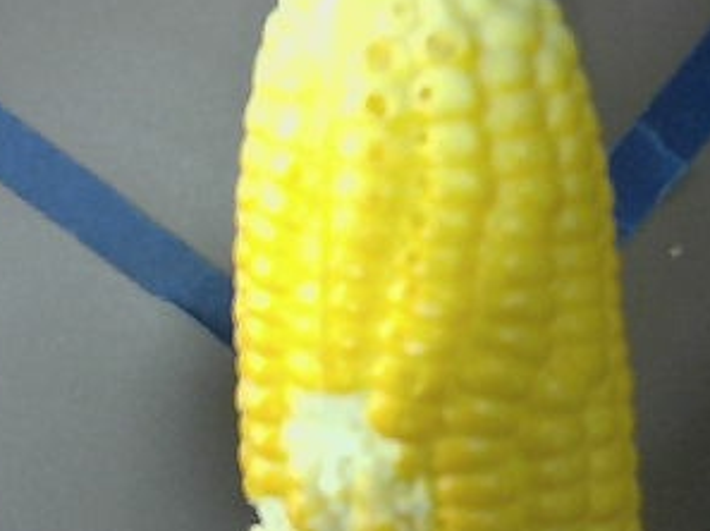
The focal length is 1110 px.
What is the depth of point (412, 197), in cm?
10.9
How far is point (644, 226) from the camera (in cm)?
16.1
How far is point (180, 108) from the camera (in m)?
0.166
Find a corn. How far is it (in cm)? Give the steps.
Pixel: (433, 393)
Endpoints: (236, 264), (613, 241)
Span in pixels = sqrt((613 - 236)^2 + (264 - 241)^2) = 378 px
Actual span: about 4.1 cm
Distance from the camera = focal length * actual span / span in pixels = 1110 * 4.1 / 378 = 12.0 cm
